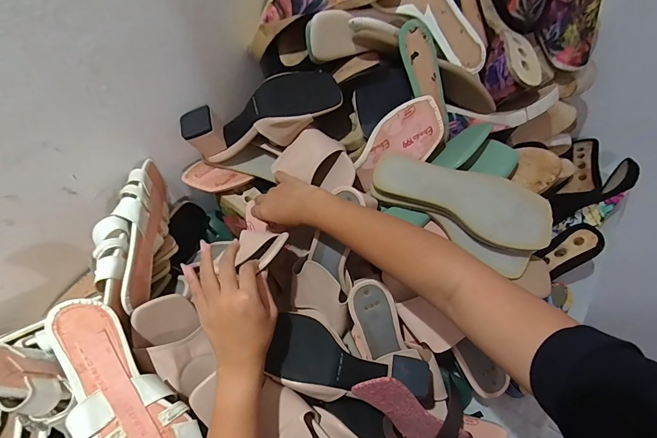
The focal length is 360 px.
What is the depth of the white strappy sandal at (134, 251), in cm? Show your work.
Endpoints: (132, 169), (136, 308)
Physical span ≈ 17.8 cm
Span in pixels = sqrt((136 - 132)^2 + (308 - 169)^2) = 139 px
Depth = focal length * physical span / span in pixels = 360 * 17.8 / 139 = 46.1 cm
